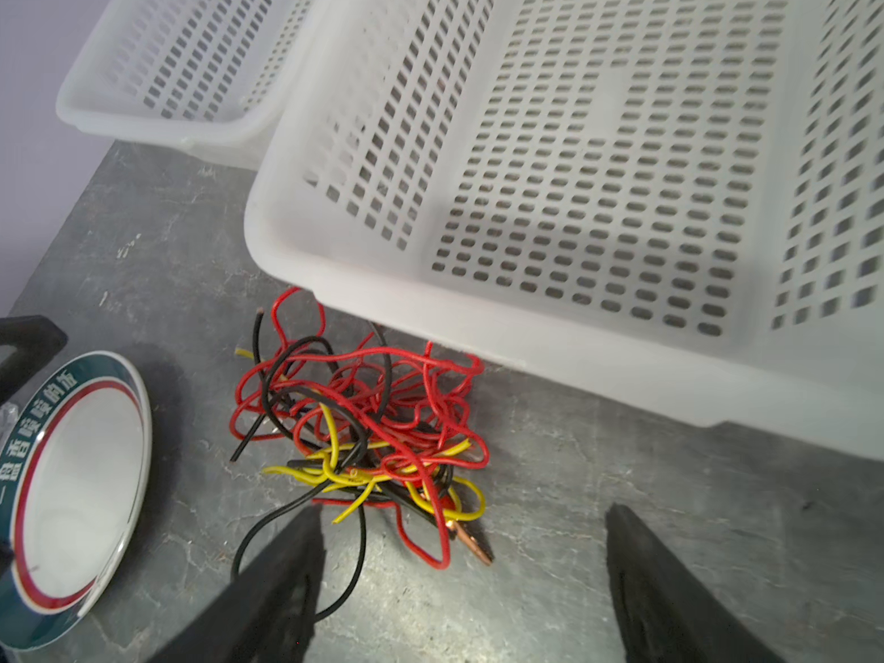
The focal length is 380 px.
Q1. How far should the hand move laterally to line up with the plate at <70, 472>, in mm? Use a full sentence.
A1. Measured left/right from the fingertips, the plate at <70, 472> sits 333 millimetres to the left.

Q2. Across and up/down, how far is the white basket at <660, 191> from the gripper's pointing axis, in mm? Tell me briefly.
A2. Go 113 millimetres to the right and 46 millimetres up.

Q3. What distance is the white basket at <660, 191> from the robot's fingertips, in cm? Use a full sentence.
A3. From the end effector fingertips to the white basket at <660, 191> it is 19.9 centimetres.

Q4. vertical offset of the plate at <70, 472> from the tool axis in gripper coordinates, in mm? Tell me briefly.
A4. It's 176 millimetres down.

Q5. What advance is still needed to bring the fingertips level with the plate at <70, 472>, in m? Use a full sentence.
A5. The forward distance from the fingertips along the approach axis to the plate at <70, 472> is 0.174 metres.

